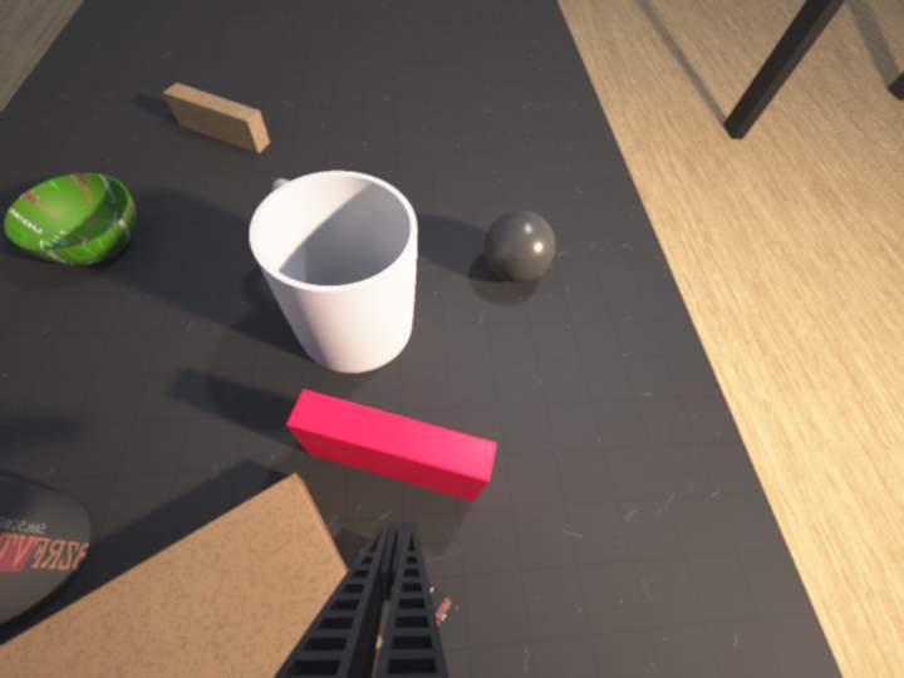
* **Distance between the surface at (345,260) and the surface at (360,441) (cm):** 15.8 cm
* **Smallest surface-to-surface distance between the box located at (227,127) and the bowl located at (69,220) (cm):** 11.0 cm
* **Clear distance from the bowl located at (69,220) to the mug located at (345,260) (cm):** 11.8 cm
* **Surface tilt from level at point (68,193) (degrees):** 71 deg
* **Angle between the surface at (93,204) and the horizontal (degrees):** 53 deg
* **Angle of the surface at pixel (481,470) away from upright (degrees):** 89 deg
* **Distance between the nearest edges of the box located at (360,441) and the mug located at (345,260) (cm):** 3.8 cm
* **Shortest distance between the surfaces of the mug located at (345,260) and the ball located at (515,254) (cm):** 6.7 cm
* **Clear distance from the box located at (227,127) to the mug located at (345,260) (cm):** 13.9 cm
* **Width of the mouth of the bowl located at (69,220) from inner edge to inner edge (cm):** 7.8 cm
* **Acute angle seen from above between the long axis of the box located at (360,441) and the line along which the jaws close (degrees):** 15 deg
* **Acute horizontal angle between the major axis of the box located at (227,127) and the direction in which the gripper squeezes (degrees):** 23 deg
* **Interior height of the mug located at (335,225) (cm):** 9.7 cm
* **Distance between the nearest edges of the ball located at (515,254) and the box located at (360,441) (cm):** 14.4 cm
